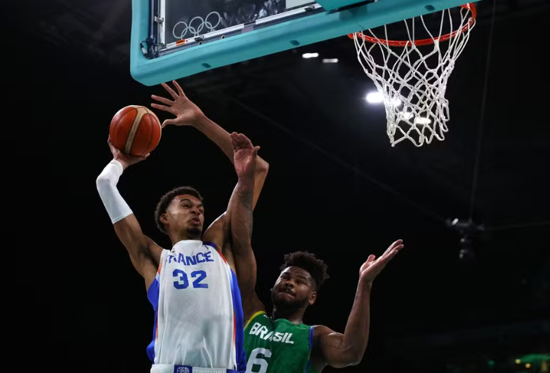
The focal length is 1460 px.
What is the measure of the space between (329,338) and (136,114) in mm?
1738

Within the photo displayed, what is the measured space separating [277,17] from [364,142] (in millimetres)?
11808

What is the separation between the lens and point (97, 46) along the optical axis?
1513 cm

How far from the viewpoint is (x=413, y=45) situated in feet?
23.7

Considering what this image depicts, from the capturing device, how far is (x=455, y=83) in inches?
632

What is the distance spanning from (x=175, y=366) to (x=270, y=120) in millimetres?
11695

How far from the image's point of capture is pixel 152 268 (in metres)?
6.45

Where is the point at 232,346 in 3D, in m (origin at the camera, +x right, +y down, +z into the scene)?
(-0.18, 0.68, 6.16)

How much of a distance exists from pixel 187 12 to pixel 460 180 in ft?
40.3

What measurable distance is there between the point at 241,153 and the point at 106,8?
7.76 metres

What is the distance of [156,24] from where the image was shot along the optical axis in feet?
23.6

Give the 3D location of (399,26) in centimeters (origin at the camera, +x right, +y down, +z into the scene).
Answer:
(116, -150, 1361)

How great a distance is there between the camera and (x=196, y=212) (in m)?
6.69

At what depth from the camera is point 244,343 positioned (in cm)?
773

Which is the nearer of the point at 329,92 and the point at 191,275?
the point at 191,275

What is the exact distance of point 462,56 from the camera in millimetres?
15289

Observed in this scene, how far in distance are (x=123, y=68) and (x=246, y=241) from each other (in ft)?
29.9

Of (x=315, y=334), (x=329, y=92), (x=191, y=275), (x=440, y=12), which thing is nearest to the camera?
(x=191, y=275)

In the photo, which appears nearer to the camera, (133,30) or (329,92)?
(133,30)

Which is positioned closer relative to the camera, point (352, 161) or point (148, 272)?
point (148, 272)

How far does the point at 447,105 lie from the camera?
751 cm

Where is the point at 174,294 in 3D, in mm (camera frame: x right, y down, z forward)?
(-423, 457, 6125)

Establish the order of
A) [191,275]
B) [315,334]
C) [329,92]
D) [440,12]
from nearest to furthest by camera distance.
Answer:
[191,275] < [315,334] < [440,12] < [329,92]
